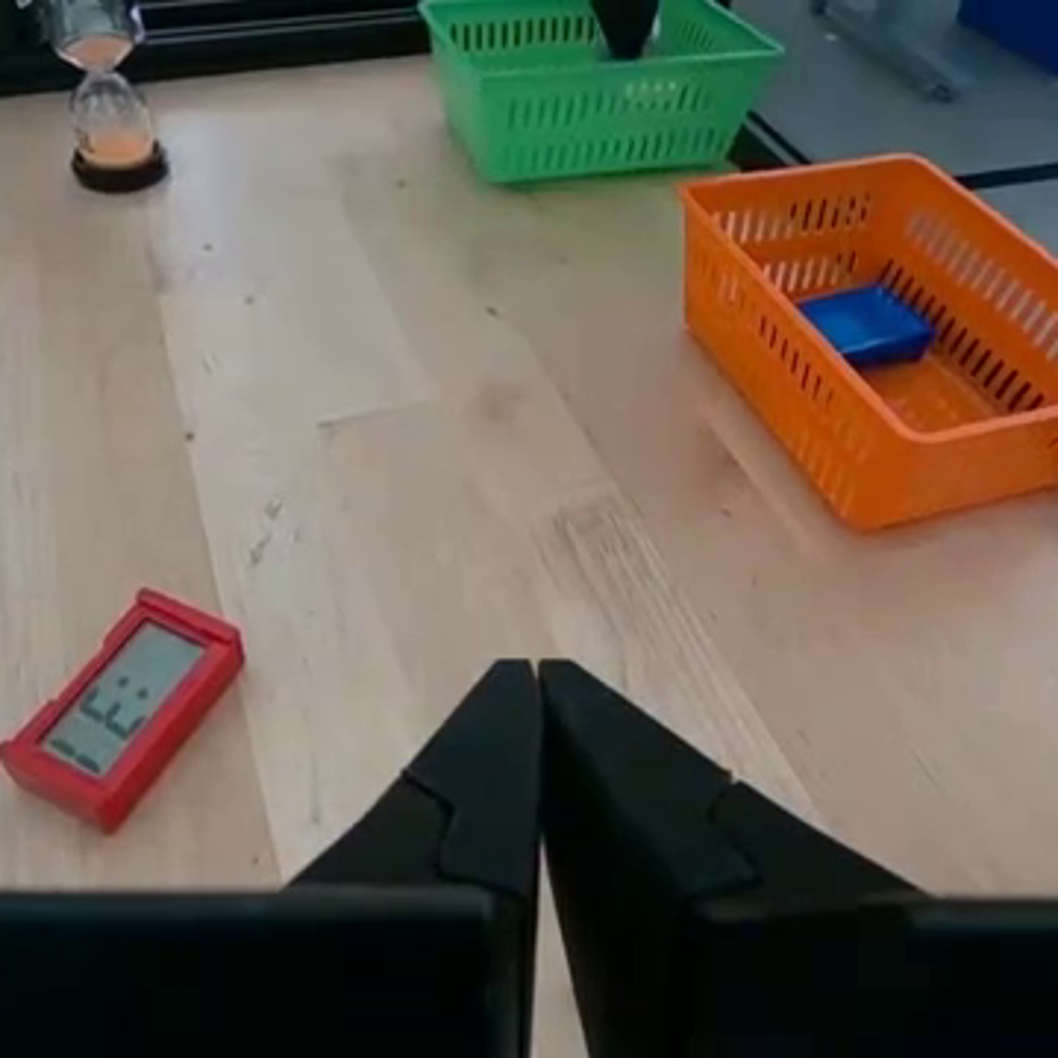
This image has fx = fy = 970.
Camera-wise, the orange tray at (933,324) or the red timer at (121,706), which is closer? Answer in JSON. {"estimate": "red timer"}
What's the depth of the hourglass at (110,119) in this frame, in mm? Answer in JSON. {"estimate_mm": 450}
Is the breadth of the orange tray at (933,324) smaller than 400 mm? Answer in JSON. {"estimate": true}
